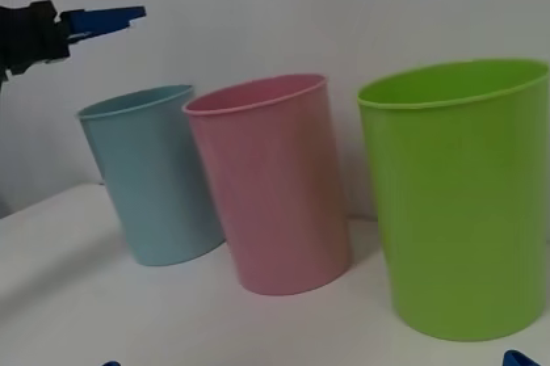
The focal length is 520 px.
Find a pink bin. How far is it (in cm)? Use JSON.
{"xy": [272, 167], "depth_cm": 50.7}
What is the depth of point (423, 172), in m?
0.389
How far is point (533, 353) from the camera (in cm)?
43.3
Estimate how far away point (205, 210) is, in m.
0.710
